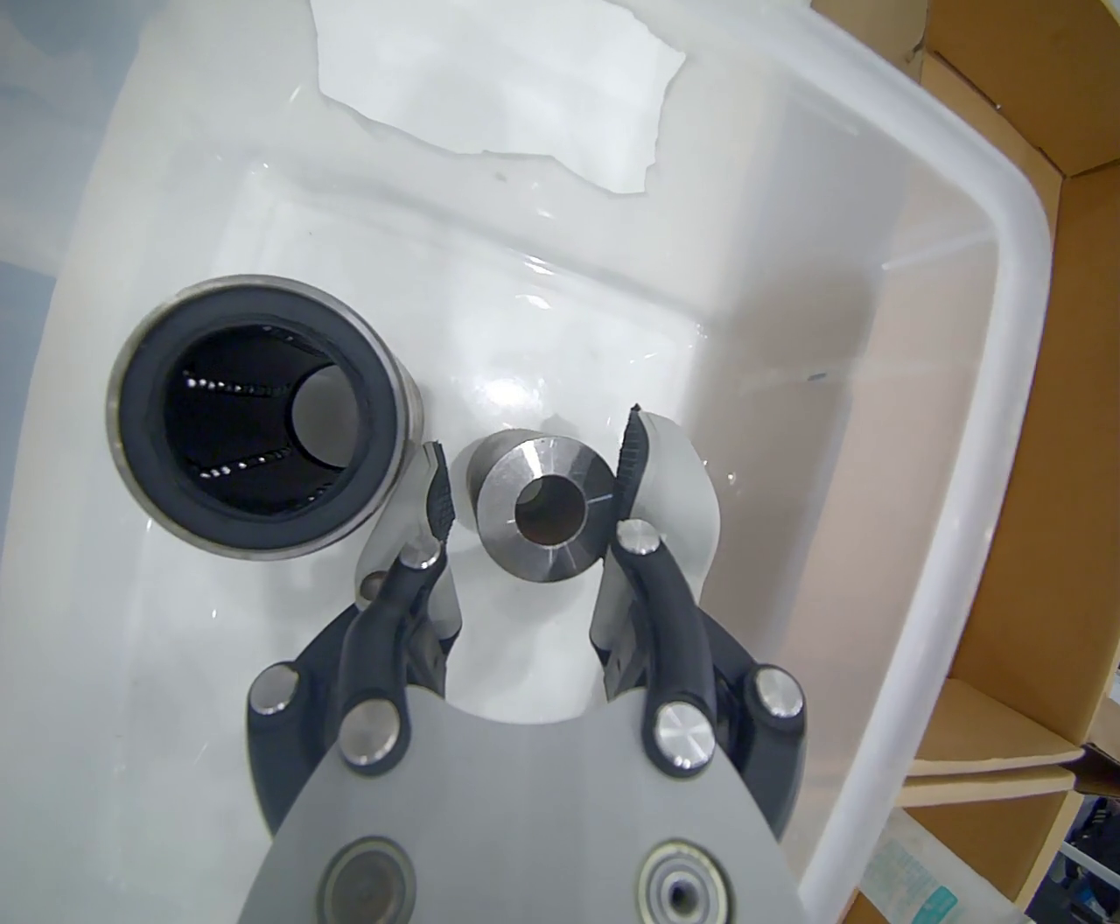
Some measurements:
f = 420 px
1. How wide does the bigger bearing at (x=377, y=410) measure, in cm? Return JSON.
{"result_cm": 5.1}
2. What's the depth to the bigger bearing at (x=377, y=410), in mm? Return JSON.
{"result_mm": 78}
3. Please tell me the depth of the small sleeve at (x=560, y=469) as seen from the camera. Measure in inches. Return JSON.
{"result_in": 4.1}
